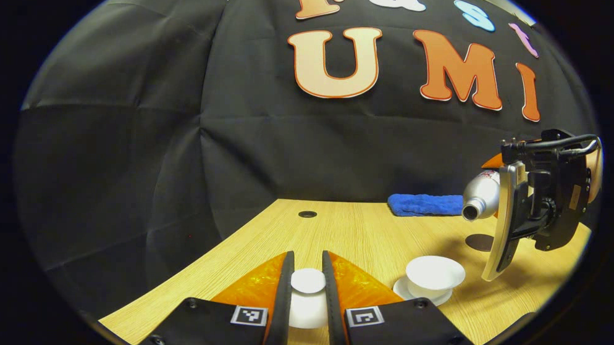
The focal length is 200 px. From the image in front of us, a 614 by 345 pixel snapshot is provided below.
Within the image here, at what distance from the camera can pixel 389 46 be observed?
1.667 feet

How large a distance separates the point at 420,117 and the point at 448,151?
168mm

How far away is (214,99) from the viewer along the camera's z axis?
60.5cm

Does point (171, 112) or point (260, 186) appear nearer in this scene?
point (171, 112)

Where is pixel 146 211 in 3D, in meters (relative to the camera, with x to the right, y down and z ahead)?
(-0.432, 0.122, 0.395)

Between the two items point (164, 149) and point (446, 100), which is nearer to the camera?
point (164, 149)

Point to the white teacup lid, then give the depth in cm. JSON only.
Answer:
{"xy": [307, 302], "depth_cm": 8.6}

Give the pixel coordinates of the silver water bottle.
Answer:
[480, 195]

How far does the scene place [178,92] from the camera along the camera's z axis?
1.562 feet

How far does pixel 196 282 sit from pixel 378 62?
2.634ft

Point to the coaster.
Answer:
(480, 242)

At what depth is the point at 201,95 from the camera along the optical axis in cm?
58.2

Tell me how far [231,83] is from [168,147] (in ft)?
1.12

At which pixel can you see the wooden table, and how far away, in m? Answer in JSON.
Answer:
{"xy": [353, 229], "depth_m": 0.480}

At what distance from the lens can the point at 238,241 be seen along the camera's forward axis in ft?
1.28

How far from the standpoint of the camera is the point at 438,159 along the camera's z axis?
0.58 meters

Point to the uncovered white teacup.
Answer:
[433, 273]

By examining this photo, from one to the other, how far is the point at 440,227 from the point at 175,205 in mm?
768

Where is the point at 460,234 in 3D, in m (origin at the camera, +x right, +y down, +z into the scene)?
(0.393, 0.179, 0.369)

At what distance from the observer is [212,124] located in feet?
2.01

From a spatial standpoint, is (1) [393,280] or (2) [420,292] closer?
(2) [420,292]

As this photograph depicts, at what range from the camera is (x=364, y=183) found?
2.200ft

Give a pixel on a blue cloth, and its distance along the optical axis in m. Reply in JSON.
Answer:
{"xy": [425, 203], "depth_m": 0.542}
